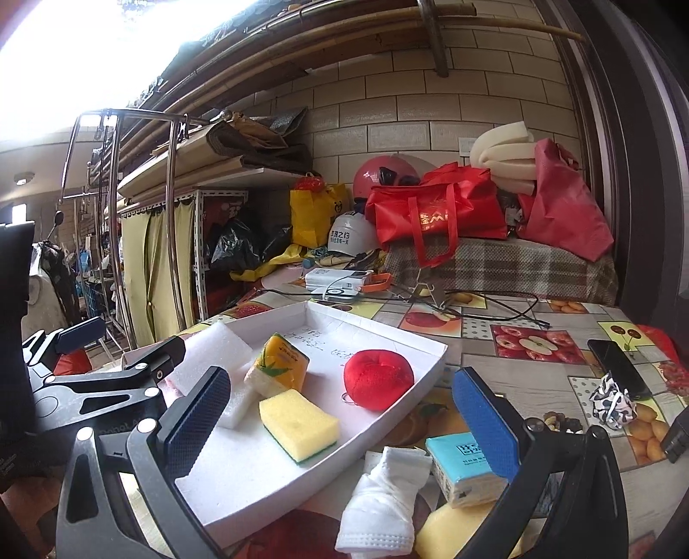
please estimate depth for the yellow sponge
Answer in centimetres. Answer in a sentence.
I'd say 18.2cm.

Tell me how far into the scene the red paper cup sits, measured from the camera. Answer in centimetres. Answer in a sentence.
I'd need a view that shows the red paper cup, and this one doesn't.

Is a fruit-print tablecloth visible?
Yes

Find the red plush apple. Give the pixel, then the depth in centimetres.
(379, 378), 21.6cm

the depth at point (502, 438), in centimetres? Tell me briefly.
Around 6.3cm.

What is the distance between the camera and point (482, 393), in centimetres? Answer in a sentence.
That's 8.4cm.

